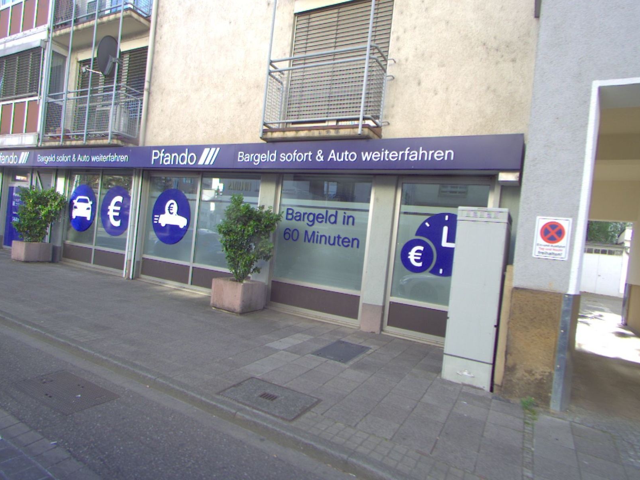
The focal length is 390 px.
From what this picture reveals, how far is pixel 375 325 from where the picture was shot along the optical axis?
624 cm

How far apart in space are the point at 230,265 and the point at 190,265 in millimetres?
2055

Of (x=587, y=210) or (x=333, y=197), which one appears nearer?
(x=587, y=210)

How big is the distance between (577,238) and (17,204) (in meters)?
14.1

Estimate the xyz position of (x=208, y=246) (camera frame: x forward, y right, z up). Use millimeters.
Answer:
(8171, -2340, -129)

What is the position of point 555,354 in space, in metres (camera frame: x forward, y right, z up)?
(3.89, 2.28, -1.07)

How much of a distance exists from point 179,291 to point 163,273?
72 cm

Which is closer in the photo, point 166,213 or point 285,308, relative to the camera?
point 285,308

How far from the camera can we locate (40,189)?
36.4ft

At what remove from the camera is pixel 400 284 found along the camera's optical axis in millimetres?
6196

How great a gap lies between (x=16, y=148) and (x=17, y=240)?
109 inches

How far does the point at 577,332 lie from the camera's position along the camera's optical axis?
3.94 meters

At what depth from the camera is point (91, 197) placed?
10048 mm

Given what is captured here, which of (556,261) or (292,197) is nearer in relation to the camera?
(556,261)

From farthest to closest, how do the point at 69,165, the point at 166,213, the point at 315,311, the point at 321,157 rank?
the point at 69,165 → the point at 166,213 → the point at 315,311 → the point at 321,157

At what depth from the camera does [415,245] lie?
20.2 ft

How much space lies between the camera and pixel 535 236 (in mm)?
4075

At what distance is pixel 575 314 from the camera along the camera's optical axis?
391 centimetres

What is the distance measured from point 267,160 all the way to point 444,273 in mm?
3406

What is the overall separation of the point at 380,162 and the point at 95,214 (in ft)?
25.8

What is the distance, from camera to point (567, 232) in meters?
3.96

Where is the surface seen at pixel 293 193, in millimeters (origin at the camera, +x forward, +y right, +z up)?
(7767, -532, 876)

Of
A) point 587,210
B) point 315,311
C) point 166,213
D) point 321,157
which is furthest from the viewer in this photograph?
point 166,213
